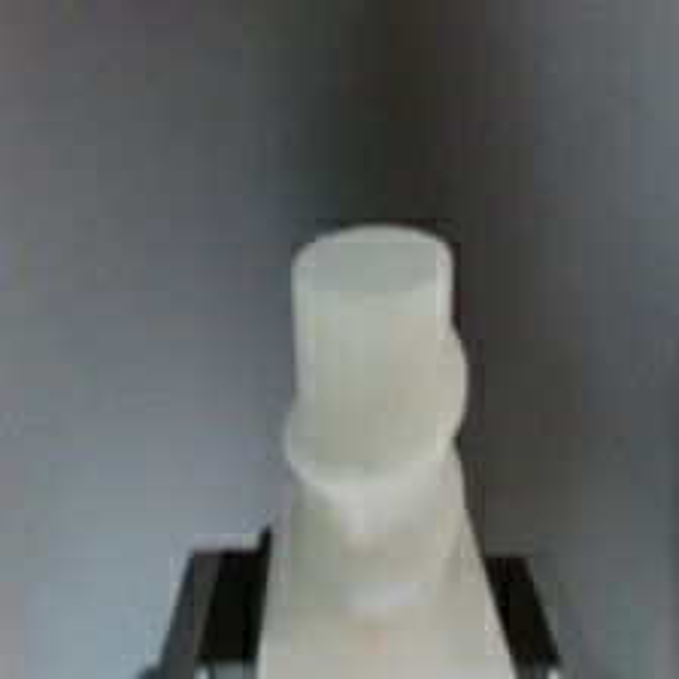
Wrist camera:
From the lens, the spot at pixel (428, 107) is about 98 mm away.
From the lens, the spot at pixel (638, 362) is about 107 mm away.
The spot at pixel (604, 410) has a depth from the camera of 110 mm.
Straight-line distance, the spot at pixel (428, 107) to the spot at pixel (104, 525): 102 mm.
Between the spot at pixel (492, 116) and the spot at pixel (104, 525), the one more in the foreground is the spot at pixel (492, 116).
